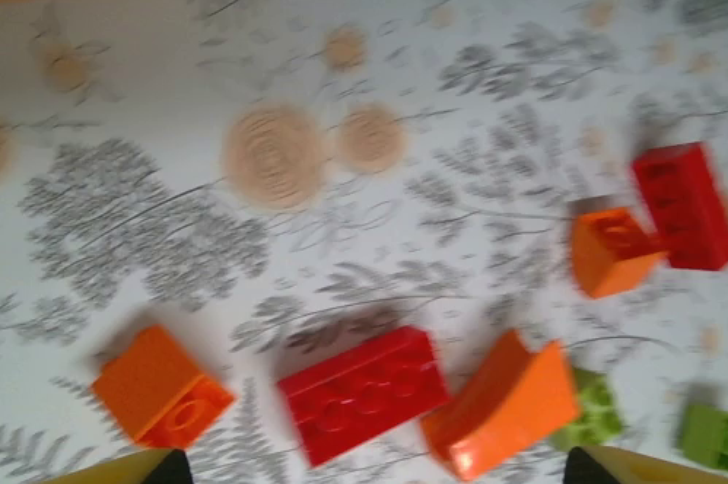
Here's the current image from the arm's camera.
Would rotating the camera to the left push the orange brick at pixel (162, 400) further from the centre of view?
no
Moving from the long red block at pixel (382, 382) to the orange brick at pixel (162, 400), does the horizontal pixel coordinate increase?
no
